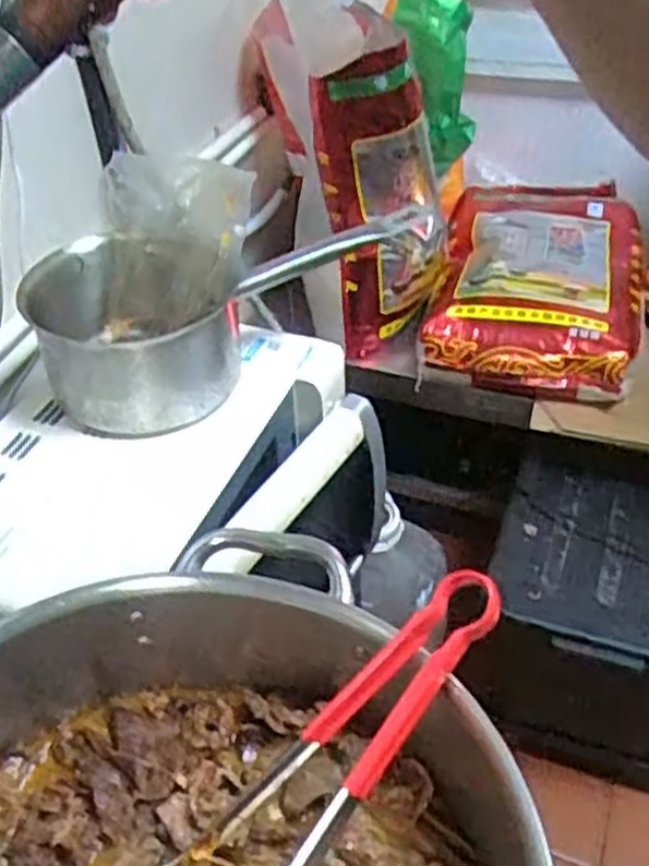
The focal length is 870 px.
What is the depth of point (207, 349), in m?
0.855
